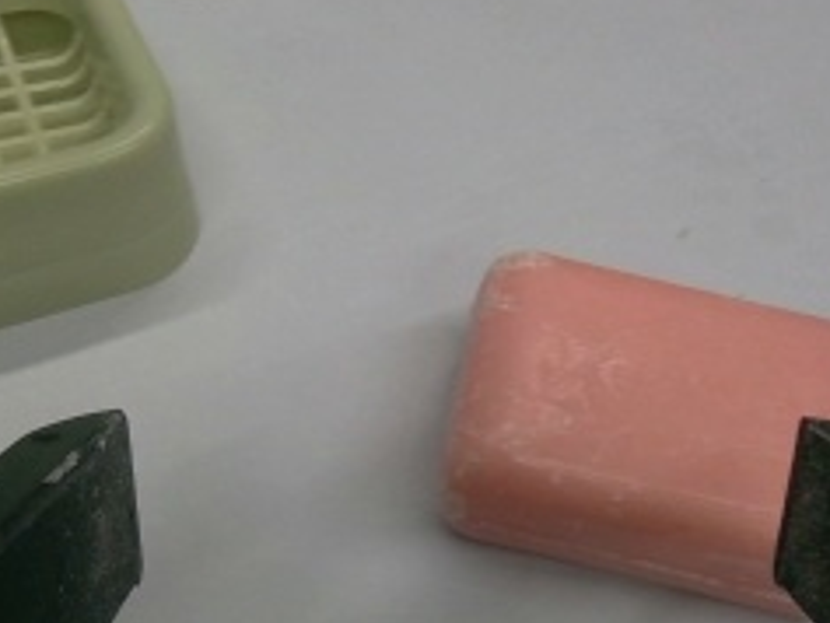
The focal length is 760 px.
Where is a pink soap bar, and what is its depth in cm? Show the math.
Pixel: (642, 383)
Edges: (640, 576), (706, 293)
Span in the image = √((706 − 640)² + (576 − 293)²) = 291 px
Real span ≈ 5.2 cm
Depth = focal length × real span ÷ span in the image = 760 × 5.2 ÷ 291 = 13.6 cm
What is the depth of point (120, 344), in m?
0.156
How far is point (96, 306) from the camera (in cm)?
16.1
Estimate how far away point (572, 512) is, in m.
0.117
